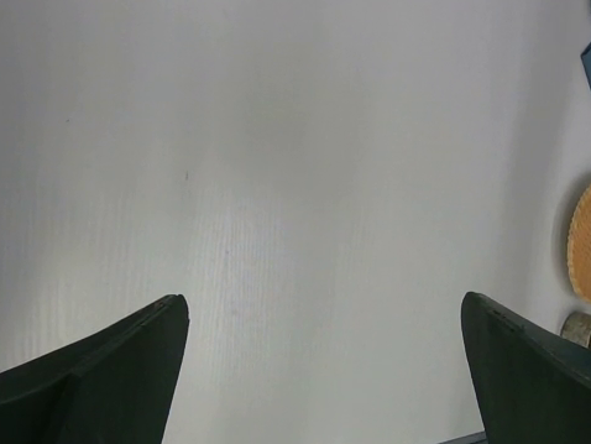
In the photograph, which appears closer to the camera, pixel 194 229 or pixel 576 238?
pixel 194 229

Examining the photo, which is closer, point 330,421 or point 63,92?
point 63,92

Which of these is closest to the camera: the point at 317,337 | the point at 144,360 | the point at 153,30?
the point at 144,360

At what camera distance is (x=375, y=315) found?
466mm

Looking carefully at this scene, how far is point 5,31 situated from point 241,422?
329 millimetres

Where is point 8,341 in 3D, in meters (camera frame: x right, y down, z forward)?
(-0.185, 0.077, 0.315)

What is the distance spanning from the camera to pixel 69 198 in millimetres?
326

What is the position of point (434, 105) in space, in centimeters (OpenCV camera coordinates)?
(13.9, -11.5, 47.8)

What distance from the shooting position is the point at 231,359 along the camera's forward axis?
394mm

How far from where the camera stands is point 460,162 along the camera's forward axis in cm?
50.4

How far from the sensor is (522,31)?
53.4cm

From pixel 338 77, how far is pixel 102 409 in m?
0.37

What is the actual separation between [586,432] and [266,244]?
33.5 centimetres

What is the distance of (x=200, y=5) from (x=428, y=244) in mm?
304

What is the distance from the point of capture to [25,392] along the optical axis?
7.5 centimetres

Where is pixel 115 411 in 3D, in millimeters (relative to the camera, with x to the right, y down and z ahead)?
(-37, 39, 98)

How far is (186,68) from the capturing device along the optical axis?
35.5 cm

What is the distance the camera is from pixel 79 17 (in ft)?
1.05

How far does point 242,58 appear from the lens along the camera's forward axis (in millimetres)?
376

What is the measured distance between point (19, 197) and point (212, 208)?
127 mm

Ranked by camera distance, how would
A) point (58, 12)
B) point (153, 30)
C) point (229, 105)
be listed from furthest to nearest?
point (229, 105), point (153, 30), point (58, 12)

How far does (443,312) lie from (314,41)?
1.006 feet

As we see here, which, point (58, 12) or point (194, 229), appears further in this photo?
point (194, 229)
